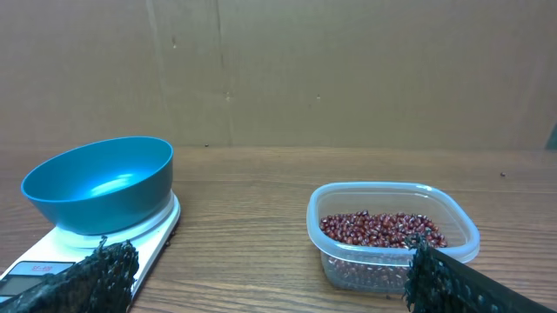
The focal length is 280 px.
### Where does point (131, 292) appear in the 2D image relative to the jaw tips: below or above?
Below

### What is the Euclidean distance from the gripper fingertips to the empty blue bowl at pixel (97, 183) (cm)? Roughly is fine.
41 centimeters

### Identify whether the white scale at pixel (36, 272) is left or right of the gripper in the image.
Left

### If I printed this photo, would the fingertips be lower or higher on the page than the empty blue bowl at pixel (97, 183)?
Lower

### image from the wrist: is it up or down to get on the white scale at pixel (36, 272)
Down

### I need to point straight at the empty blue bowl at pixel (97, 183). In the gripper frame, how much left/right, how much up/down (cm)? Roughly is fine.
Left 26 centimeters and down 14 centimeters

